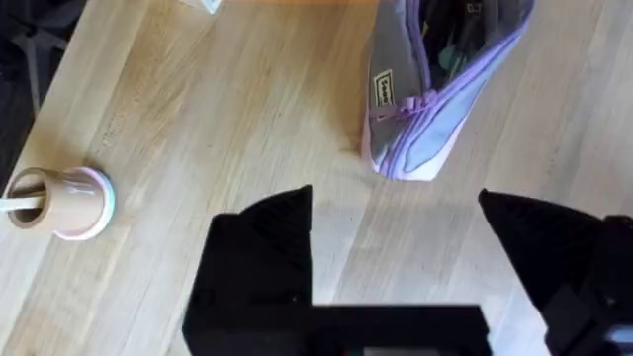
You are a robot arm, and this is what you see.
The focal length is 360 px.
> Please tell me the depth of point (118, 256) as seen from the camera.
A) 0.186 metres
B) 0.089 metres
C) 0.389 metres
C
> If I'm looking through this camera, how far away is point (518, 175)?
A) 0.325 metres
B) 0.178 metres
A
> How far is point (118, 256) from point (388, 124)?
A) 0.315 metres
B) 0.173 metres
A
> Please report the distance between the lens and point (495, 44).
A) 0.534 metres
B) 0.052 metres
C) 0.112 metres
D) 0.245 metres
D
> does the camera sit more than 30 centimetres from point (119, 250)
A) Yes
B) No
A
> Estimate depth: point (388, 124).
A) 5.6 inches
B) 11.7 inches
B
